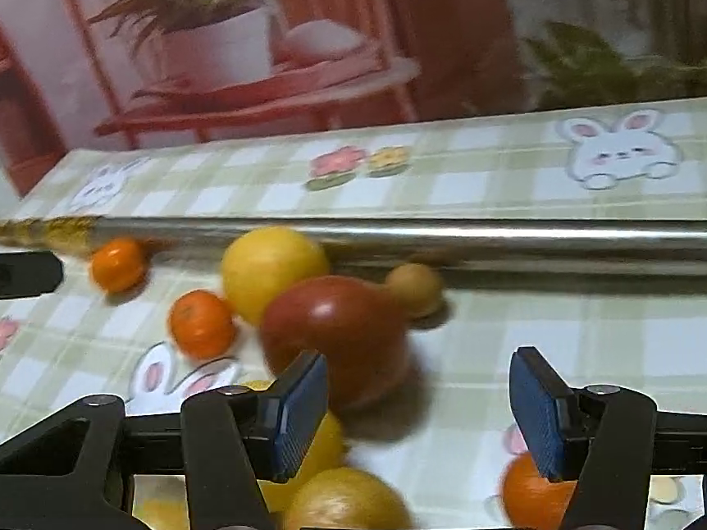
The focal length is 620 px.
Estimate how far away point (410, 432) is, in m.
0.252
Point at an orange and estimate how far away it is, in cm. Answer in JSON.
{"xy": [202, 327], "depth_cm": 30.4}
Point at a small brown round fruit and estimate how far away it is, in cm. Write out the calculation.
Location: (416, 287)
Endpoints: (399, 265), (436, 312)
Span in the image = sqrt((436 - 399)**2 + (312 - 265)**2) = 60 px
Actual span ~ 2.9 cm
Depth = focal length * actual span / span in the image = 620 * 2.9 / 60 = 30.0 cm
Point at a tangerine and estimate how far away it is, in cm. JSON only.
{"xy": [535, 501], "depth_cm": 18.6}
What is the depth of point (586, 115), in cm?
41.5
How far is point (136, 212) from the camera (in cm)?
46.9
